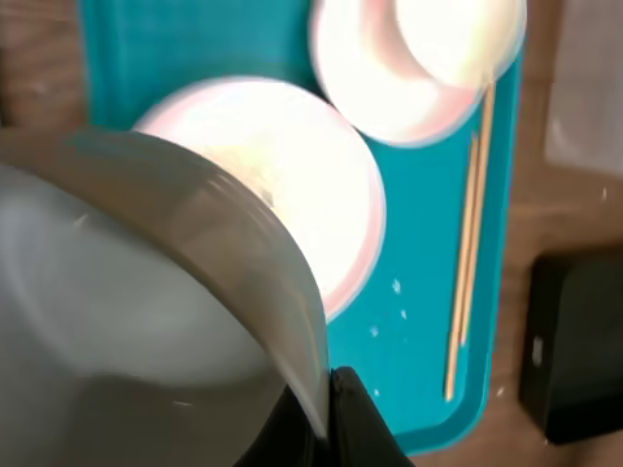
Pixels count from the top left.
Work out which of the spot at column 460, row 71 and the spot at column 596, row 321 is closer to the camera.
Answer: spot at column 460, row 71
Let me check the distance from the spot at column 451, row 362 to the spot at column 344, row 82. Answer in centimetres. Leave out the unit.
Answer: 26.6
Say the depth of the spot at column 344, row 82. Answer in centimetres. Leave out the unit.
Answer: 25.6
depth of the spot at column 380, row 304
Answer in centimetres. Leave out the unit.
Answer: 35.0
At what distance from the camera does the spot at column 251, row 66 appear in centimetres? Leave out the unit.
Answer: 28.3
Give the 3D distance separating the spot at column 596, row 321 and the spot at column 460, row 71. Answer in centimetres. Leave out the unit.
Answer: 33.1
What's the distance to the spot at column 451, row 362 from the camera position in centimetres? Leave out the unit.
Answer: 37.9
